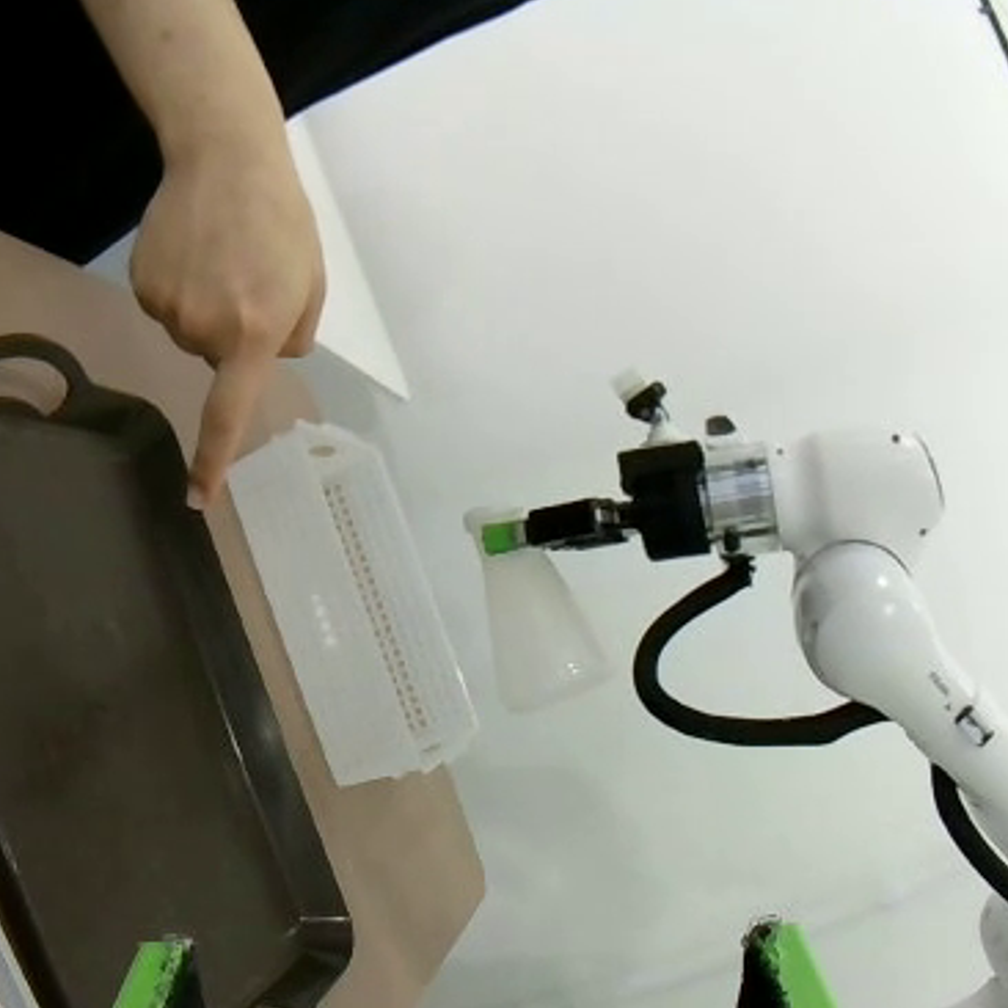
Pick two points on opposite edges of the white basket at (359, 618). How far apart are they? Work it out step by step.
Real size ≈ 26.9 cm
Opposite edges: (291, 433), (413, 769)
Apparent size = √((413 - 291)² + (769 - 433)²) = 357 px
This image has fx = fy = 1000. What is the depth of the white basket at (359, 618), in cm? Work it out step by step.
Distance from the camera = focal length × real size / apparent size = 1000 × 26.9 / 357 = 75.4 cm
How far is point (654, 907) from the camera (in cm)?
170.2
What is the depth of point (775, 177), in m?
1.43
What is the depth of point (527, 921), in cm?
175.9
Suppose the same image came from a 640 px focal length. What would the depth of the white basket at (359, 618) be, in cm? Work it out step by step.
Distance from the camera = focal length × real size / apparent size = 640 × 26.9 / 357 = 48.2 cm
